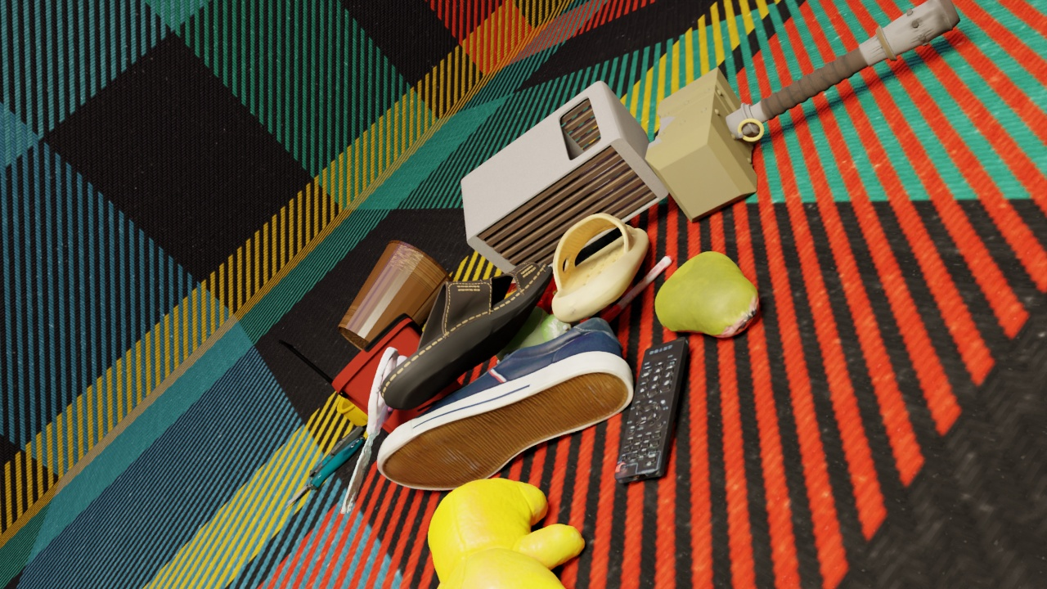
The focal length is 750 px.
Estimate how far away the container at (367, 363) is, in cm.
88.6
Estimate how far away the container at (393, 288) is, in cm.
124.3
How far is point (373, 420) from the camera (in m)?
0.73
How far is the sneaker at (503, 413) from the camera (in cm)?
77.2
